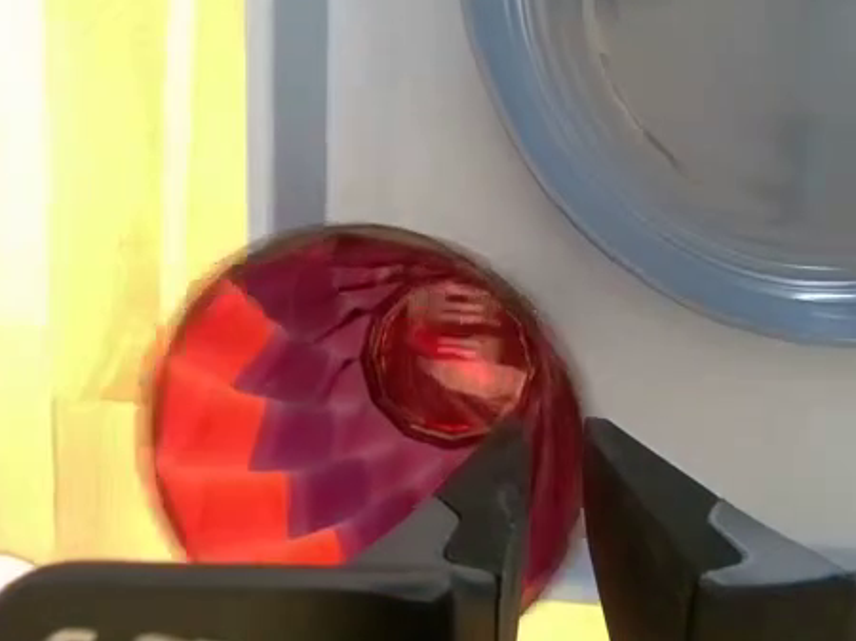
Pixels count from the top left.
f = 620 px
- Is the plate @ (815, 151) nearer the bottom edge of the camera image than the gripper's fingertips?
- No.
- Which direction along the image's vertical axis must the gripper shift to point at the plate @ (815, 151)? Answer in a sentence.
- In the wrist camera image, pointing straight at the plate @ (815, 151) requires the gripper to move up.
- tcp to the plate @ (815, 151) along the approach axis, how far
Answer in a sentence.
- Depth-wise, along the approach, the plate @ (815, 151) lies in front of the fingers by 13.3cm.
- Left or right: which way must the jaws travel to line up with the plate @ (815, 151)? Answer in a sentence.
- To line up with the plate @ (815, 151), the gripper must shift right.
